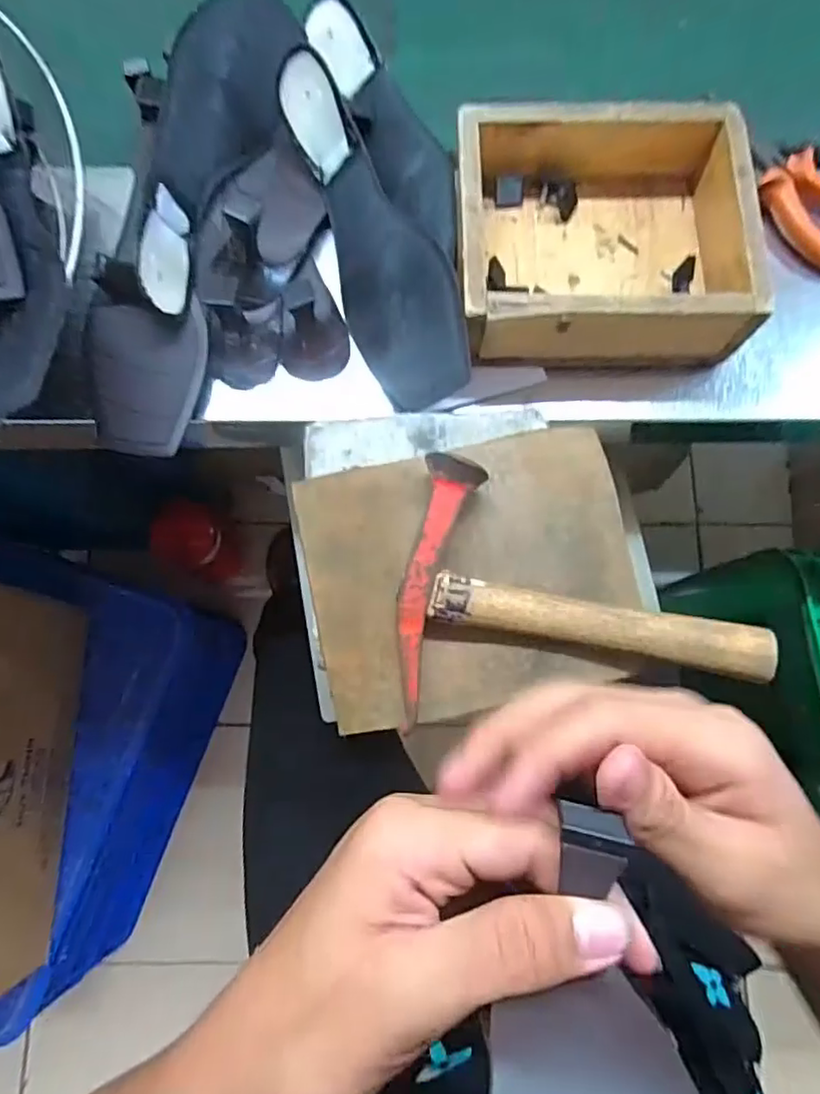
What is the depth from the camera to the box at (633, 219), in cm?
39.8
